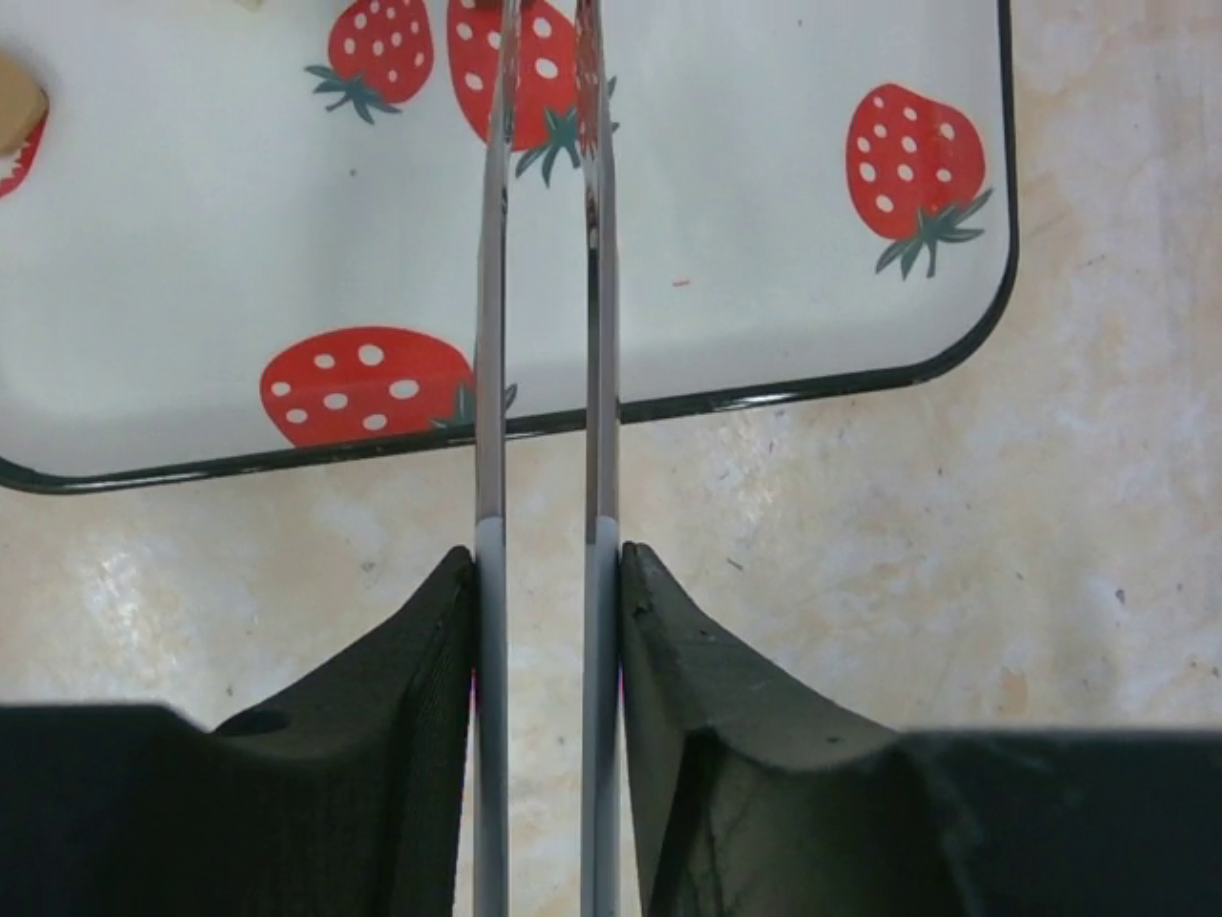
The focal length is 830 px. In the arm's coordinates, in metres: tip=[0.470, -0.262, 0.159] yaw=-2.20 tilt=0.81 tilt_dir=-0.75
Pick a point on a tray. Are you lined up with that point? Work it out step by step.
Tray: pixel (180, 285)
Going straight down, the gripper lands at: (500, 488)
Offset right in the image ≈ -0.101 m
Offset up in the image ≈ 0.066 m
Image right, in the arm's axes = (cos(yaw), sin(yaw)) = (cos(-2.20), sin(-2.20)) = (-0.589, -0.808)
Image up, in the arm's axes = (-sin(yaw), cos(yaw)) = (0.808, -0.589)
Move = offset right × image right + offset up × image up = -0.101 × (-0.589, -0.808) + 0.066 × (0.808, -0.589) = (0.113, 0.043) m
Goal = tip + move = (0.470, -0.262) + (0.113, 0.043) = (0.583, -0.219) m
Length of the move = √(0.113² + 0.043²) = 0.121 m
Lined up (within 0.02 m)? 0.121 ≥ 0.02, so no
